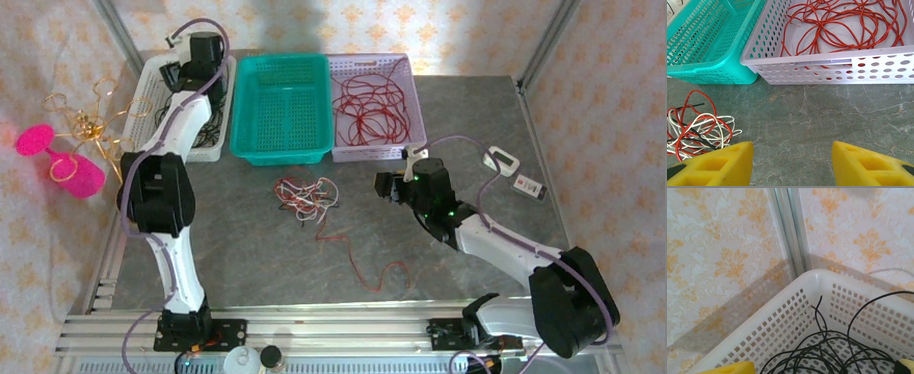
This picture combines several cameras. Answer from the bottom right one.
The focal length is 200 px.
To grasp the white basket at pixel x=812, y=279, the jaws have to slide left.
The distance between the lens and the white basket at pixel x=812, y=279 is 33.8 cm.
